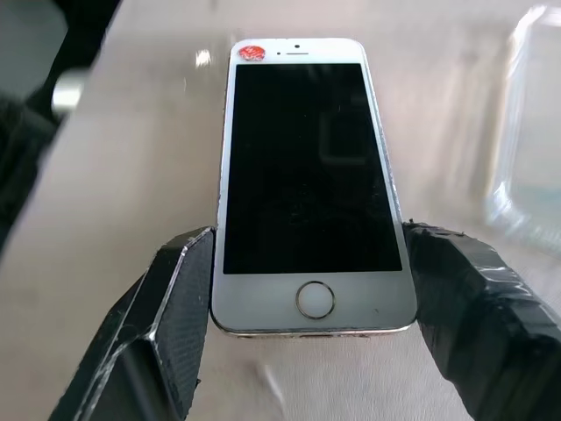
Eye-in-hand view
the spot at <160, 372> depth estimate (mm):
60
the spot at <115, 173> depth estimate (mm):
134
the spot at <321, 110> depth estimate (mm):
127
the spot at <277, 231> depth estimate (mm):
102
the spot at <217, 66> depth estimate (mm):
164
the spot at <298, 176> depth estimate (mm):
112
